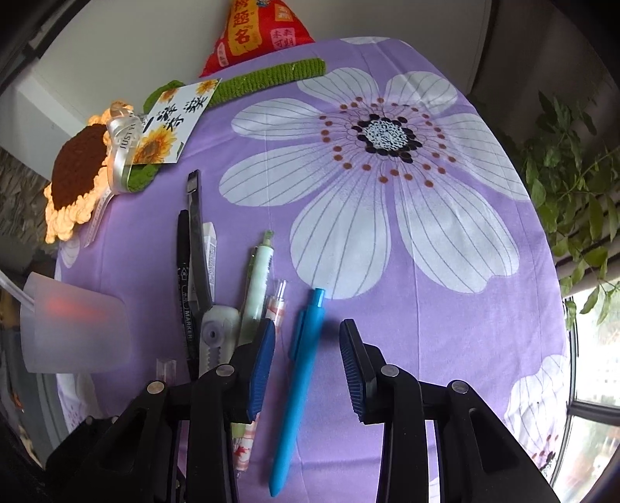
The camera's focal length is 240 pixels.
**Question:** Estimate depth: the blue pen @ (301, 383).
**Answer:** ~12.0 cm

**Question:** Is the spot at (129, 233) nearer the camera than the spot at (482, 161), or is it the reverse?
**Answer:** The spot at (482, 161)

**Question:** please estimate depth for the spot at (294, 322)
**Answer:** ~13.6 cm

**Question:** Camera distance of the spot at (370, 318)?
**Answer:** ~12.8 cm

**Question:** camera to the spot at (344, 283) distance pls
**Answer:** ~13.6 cm

